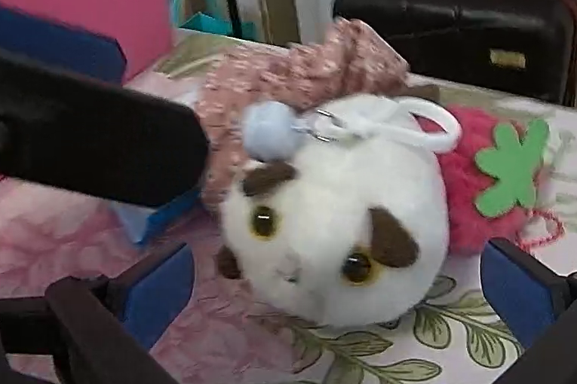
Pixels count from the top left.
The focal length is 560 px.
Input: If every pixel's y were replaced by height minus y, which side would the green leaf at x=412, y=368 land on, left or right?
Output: right
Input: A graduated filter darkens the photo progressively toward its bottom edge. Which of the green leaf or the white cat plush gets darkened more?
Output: the green leaf
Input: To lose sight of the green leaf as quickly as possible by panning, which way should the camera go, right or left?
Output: left
